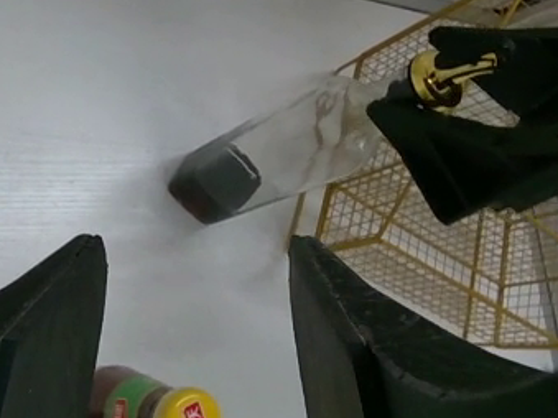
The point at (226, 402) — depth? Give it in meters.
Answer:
0.532 m
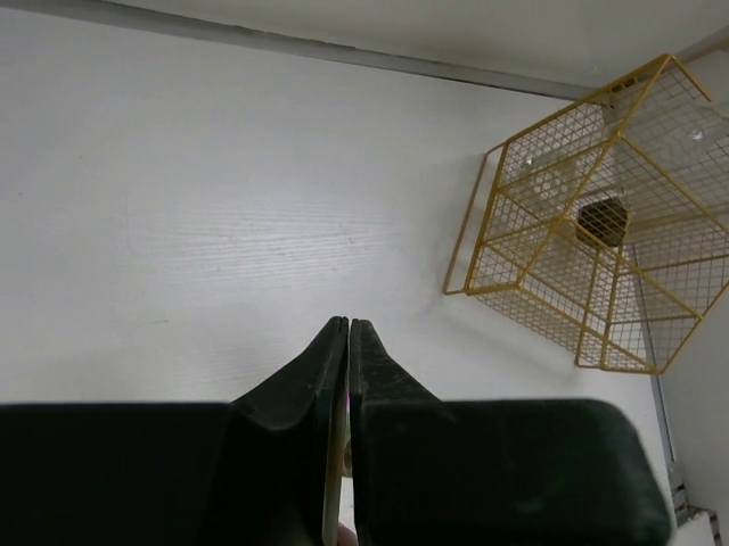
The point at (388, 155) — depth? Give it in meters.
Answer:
0.523 m
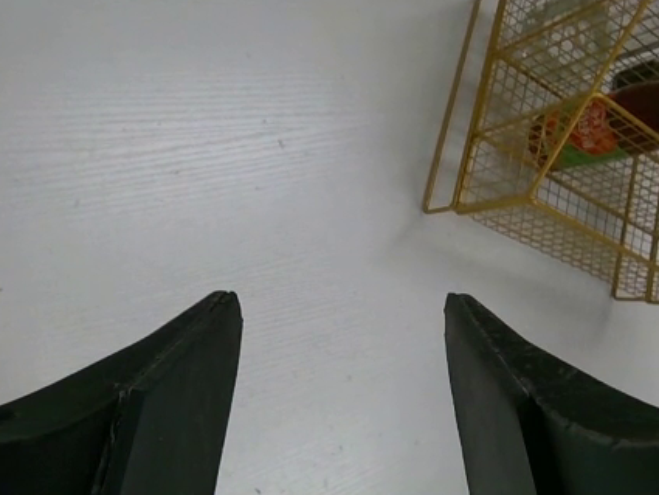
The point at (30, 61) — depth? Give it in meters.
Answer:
0.368 m
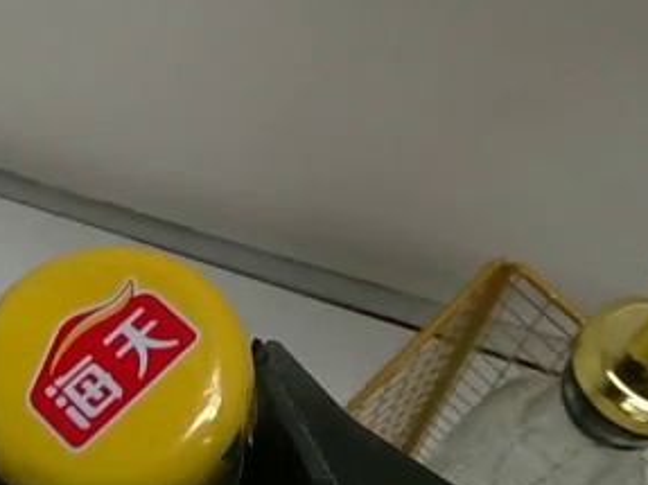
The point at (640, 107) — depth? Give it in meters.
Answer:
0.428 m
